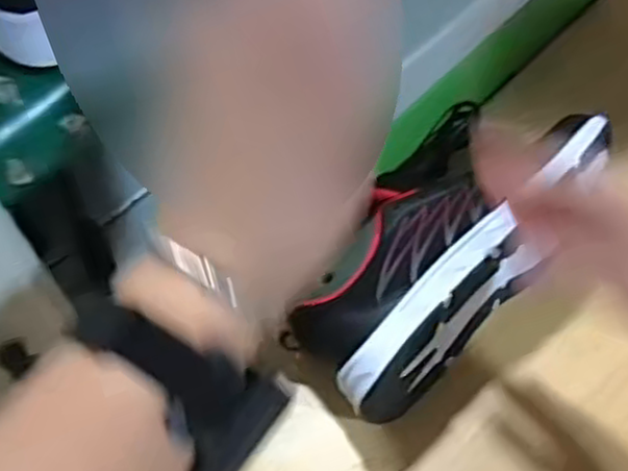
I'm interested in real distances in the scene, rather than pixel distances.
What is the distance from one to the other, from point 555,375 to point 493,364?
41mm

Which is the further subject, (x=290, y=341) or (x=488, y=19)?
(x=488, y=19)

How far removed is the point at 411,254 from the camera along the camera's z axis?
0.488m

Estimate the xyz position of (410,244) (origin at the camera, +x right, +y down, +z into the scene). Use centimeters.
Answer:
(6.2, 0.6, 49.5)

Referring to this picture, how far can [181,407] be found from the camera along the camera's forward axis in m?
0.271

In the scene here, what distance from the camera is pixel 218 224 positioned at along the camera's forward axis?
28.2cm

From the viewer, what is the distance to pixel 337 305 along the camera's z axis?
0.485 metres

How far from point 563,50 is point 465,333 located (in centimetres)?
32.5

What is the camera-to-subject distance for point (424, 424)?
1.685ft

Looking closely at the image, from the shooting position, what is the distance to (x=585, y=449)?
49.9cm

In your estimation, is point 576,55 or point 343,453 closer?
point 343,453

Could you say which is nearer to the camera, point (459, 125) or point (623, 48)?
point (459, 125)

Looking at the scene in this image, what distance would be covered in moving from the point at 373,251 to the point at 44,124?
229mm

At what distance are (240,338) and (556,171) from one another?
0.938 feet

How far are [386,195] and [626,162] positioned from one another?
208 millimetres

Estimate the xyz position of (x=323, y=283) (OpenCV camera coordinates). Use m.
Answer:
(0.006, 0.032, 0.509)

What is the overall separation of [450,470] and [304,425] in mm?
97

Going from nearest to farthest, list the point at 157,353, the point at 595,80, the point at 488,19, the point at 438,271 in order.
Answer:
the point at 157,353, the point at 438,271, the point at 488,19, the point at 595,80

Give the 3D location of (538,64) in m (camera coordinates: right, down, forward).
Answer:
(0.207, -0.158, 0.718)

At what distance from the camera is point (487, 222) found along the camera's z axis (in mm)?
469

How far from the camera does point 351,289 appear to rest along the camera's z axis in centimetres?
48.7

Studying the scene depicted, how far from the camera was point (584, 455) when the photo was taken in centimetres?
49.7

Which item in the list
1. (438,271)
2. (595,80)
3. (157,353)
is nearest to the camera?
(157,353)
